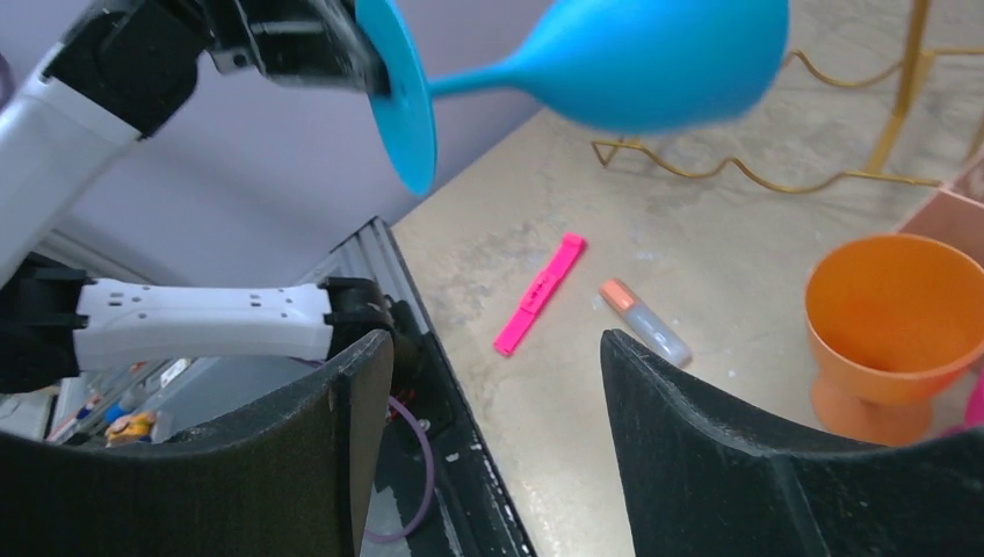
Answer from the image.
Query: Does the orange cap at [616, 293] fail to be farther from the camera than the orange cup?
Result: No
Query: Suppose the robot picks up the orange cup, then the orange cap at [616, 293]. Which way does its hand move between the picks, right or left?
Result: Left
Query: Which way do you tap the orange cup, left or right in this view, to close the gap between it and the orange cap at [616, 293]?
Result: Left
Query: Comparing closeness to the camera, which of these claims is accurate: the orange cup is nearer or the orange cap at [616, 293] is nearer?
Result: The orange cup is nearer
